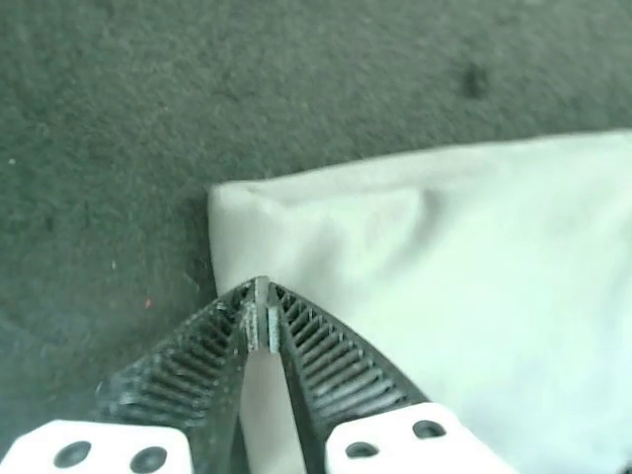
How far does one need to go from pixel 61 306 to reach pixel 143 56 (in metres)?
0.080

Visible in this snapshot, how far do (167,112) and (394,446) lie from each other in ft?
0.351

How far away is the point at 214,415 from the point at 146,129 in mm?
86

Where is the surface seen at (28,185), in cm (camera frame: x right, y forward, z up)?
(-8.1, 13.3, 1.3)

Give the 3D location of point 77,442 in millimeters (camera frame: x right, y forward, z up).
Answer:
(-36, 72, -34)

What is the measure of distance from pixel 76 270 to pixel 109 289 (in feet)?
0.037

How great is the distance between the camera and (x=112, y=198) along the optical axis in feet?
0.445

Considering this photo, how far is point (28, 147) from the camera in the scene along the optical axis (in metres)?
0.131

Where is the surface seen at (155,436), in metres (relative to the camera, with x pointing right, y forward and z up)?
(-0.024, 0.074, -0.034)

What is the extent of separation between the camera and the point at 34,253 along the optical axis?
0.447ft

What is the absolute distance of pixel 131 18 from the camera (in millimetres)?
127

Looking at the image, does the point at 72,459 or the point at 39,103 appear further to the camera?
the point at 39,103

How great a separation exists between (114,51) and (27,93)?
0.027 m

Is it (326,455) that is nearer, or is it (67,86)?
(326,455)

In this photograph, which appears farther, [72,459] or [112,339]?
[112,339]

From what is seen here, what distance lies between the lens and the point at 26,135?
13.0 cm

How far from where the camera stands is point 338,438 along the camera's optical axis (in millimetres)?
76

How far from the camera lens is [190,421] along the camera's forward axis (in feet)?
0.267

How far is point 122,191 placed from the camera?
0.136 metres

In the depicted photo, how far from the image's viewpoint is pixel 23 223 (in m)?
0.134
